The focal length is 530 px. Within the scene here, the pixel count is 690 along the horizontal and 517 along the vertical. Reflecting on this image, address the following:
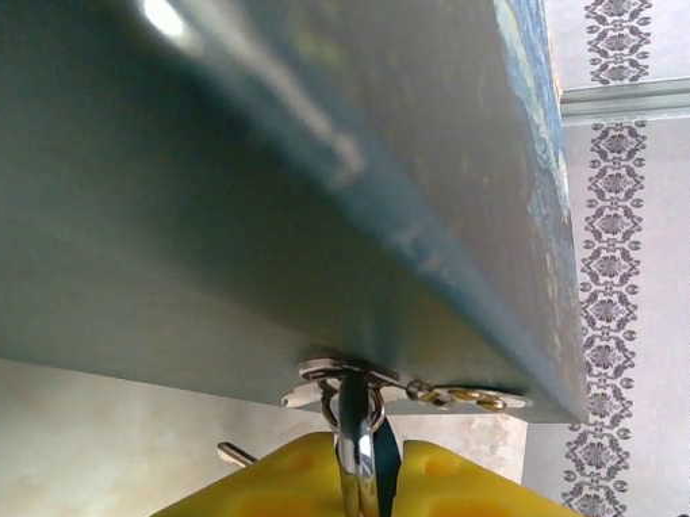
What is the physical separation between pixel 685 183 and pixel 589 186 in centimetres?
11.6

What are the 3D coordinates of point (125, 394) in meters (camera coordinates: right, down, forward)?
(-0.051, 0.031, 0.123)

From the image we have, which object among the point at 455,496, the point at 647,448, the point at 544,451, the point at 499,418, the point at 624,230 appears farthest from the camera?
the point at 624,230

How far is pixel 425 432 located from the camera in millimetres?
298

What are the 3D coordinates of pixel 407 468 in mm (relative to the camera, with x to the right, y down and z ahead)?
(9, 31, 78)

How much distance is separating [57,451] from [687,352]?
68.5 cm

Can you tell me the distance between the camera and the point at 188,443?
141mm

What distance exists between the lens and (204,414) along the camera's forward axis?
5.73 inches

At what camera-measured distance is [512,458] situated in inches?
20.45

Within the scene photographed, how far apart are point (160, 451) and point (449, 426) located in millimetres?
239

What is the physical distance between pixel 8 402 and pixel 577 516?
10.0cm

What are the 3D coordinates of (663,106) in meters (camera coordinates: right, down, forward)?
(0.429, -0.205, 0.700)

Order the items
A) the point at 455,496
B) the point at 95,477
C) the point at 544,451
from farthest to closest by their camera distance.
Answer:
the point at 544,451 > the point at 95,477 > the point at 455,496

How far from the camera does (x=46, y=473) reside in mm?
107

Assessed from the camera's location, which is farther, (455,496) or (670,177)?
(670,177)

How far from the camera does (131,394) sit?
125 mm

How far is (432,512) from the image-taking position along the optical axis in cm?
6.9

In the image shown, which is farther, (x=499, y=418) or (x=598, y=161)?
(x=598, y=161)

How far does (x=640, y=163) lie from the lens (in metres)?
0.704

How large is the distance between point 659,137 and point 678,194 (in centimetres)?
8.8

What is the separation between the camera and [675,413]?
59.0 cm

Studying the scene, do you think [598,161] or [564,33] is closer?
[564,33]

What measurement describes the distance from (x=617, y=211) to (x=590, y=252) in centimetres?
6.6
